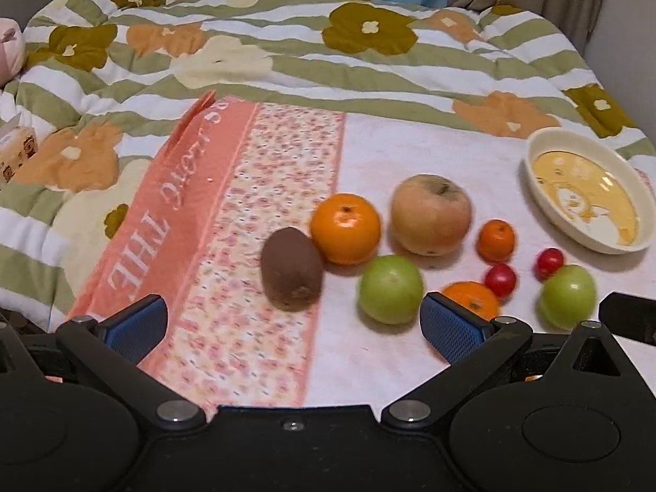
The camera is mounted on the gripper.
[request] How far is the cream bowl from me, looking through this camera in cm?
[reply] 38.2cm.
[request] I'd like the distance from the camera to the brown kiwi. Answer in cm.
[reply] 29.0cm.
[request] For the brown kiwi, is its width over 8cm?
[reply] No.
[request] If you measured straight from the big apple at pixel (430, 207) to the small packet at pixel (6, 153) with a ruler, what would you get in cm?
[reply] 74.9cm.
